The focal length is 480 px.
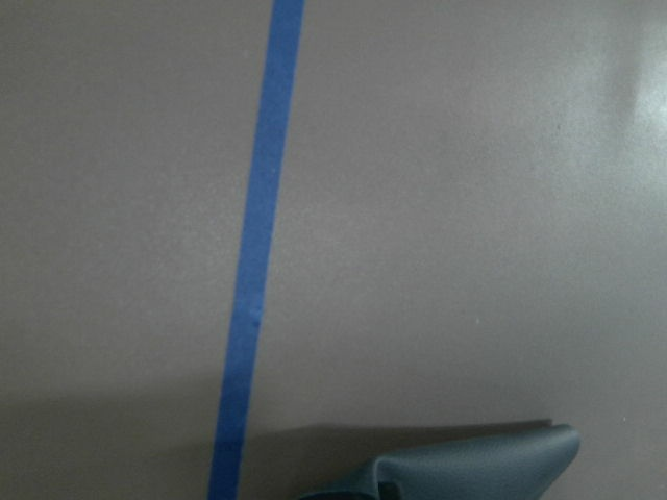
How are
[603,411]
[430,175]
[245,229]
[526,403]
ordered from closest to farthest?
[245,229] < [430,175] < [526,403] < [603,411]

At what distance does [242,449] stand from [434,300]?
95 millimetres

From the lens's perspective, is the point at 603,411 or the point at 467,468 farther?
the point at 603,411

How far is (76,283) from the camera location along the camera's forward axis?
126mm

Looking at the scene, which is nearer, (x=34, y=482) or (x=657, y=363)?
(x=34, y=482)

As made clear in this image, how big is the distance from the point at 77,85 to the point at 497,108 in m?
0.164

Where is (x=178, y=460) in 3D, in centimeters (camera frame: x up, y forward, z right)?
(-6.6, 14.9, -4.8)

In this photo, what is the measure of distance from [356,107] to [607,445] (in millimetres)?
284

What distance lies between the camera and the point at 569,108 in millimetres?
239

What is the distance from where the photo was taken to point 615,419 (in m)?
0.313

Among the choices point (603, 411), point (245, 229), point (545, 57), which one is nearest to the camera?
point (245, 229)

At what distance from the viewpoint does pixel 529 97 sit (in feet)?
0.725

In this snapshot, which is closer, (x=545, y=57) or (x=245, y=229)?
(x=245, y=229)

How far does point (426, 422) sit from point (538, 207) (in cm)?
11.6

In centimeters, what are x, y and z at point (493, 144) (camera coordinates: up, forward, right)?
(4.6, 21.1, 7.0)

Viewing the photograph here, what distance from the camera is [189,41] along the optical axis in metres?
0.133

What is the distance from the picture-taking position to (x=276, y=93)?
0.151 meters

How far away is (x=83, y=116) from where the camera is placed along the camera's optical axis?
0.121 meters

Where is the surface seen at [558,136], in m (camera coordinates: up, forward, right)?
(0.055, 0.237, 0.111)

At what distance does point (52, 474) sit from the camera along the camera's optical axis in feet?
0.423

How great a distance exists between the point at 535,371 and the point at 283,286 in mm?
162

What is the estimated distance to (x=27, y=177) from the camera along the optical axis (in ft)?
0.381

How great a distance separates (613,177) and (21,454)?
0.296m
